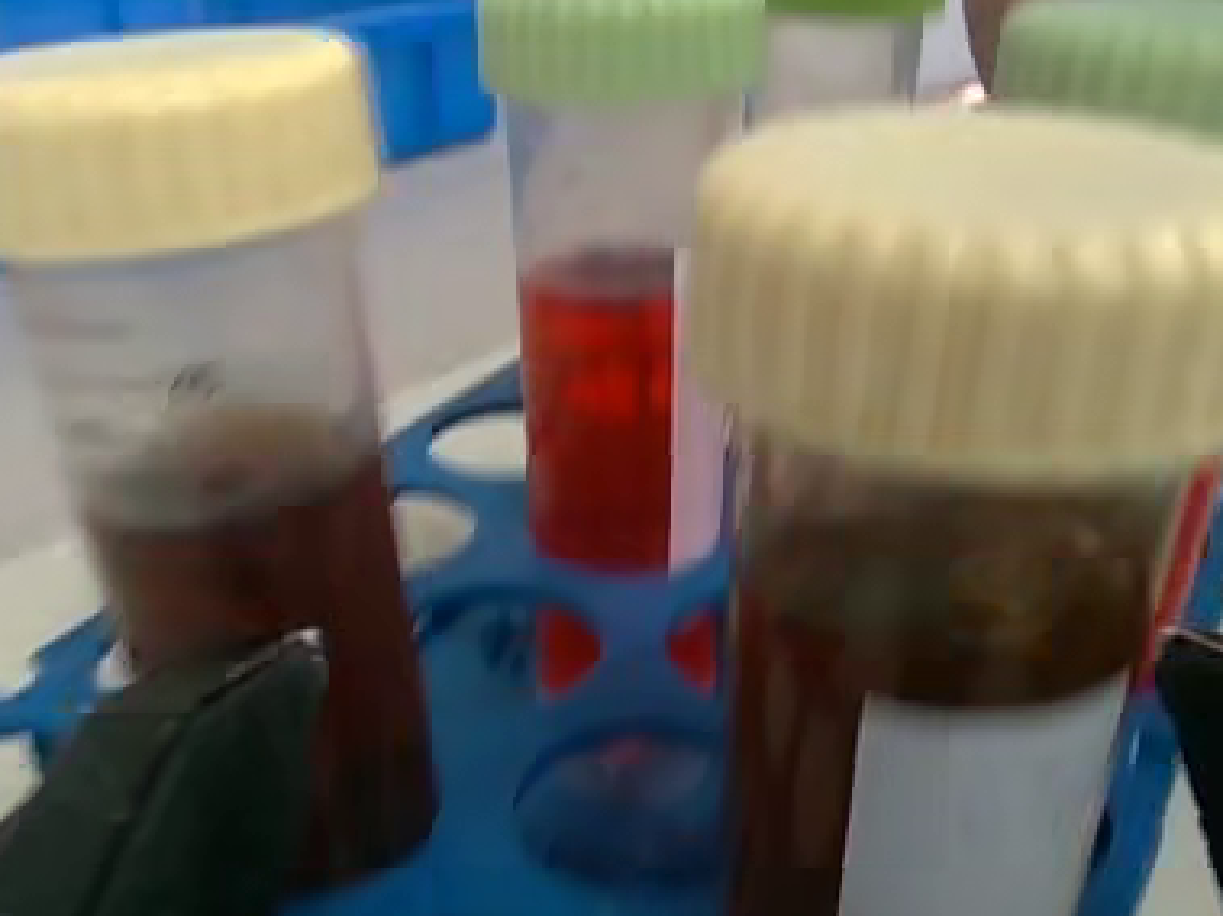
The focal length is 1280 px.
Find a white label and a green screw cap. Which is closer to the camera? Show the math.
White label: pixel (972, 817), depth ≈ 8.3 cm
Green screw cap: pixel (614, 30), depth ≈ 14.2 cm
Comparison: 8.3 < 14.2
Answer: white label
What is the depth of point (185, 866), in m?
0.07
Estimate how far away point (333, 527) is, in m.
0.11
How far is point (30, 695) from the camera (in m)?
0.15
